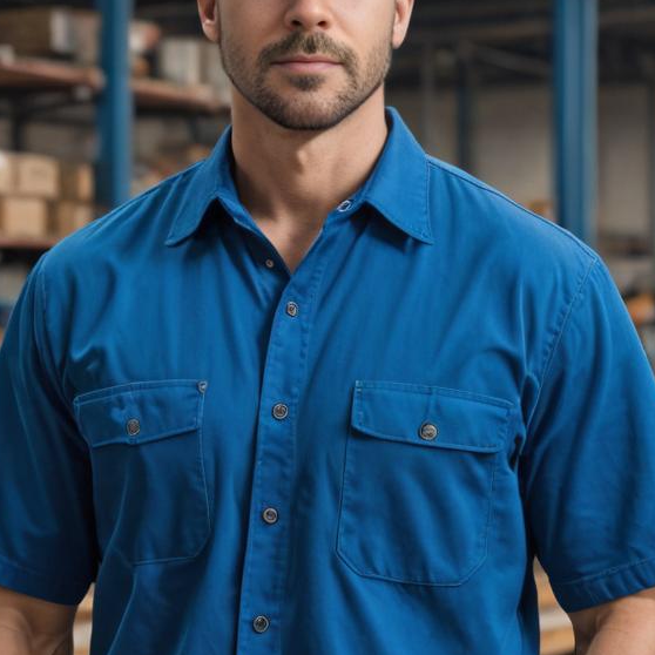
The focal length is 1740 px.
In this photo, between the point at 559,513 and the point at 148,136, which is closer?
the point at 559,513

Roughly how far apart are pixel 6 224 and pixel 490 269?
8849mm

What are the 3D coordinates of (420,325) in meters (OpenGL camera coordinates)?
(0.09, 0.00, -1.71)

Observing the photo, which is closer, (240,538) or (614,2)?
(240,538)

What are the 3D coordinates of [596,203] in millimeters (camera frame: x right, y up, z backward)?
(4032, 1853, -25895)

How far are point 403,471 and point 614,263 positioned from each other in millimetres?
23921

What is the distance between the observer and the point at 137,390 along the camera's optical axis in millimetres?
1720

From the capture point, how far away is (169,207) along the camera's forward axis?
6.10ft

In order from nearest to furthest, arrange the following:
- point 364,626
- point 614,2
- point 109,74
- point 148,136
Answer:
point 364,626 < point 109,74 < point 614,2 < point 148,136

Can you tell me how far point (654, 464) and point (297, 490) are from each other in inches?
13.9

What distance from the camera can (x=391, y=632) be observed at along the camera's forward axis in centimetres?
165

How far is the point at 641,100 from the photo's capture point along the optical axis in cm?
2567

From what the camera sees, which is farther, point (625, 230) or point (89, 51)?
point (625, 230)

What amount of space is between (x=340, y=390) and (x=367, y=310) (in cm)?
9

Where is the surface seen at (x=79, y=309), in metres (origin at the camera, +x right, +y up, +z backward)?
(-0.26, 0.02, -1.79)

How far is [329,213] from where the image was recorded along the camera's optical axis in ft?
5.91

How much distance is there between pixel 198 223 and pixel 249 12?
222 millimetres

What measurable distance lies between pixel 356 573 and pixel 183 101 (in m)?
10.3

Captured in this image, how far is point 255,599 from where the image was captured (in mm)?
1666

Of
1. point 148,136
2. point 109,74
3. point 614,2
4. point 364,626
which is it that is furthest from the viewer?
point 148,136

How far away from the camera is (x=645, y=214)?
25704 mm

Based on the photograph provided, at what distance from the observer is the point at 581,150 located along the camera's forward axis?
14.0m

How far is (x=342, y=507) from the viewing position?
1659 millimetres
